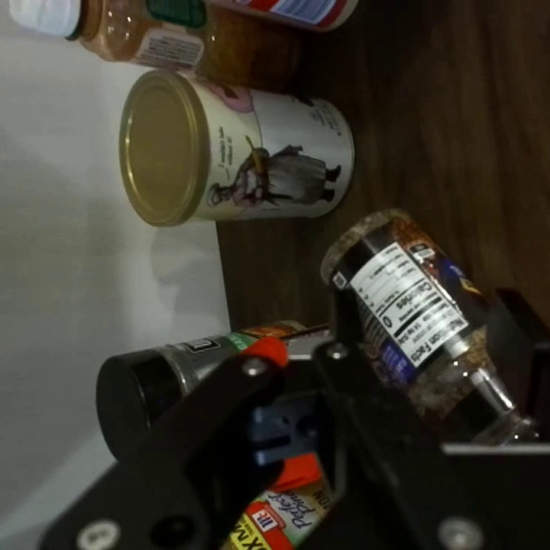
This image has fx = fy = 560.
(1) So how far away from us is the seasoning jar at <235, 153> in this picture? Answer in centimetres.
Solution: Roughly 24.5 cm.
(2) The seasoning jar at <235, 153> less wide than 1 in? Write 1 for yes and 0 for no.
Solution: 0
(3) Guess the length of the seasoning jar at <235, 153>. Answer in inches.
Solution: close to 4.6 in
